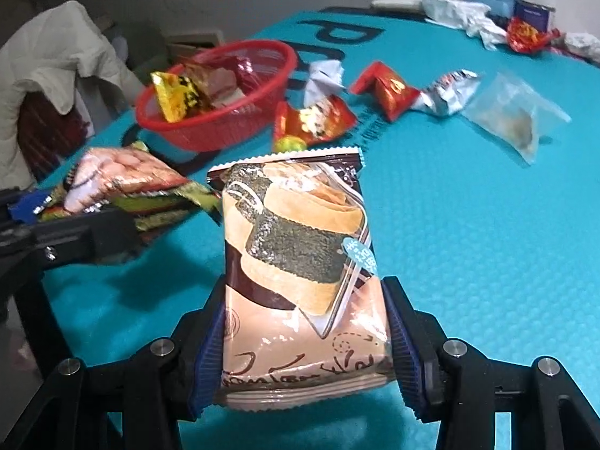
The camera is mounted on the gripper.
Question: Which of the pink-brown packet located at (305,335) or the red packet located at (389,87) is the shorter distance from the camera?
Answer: The pink-brown packet

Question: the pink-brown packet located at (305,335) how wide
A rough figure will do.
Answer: 5 centimeters

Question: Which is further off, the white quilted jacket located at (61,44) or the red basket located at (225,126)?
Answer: The white quilted jacket

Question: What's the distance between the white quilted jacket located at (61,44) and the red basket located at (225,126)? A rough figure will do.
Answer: 67 centimeters

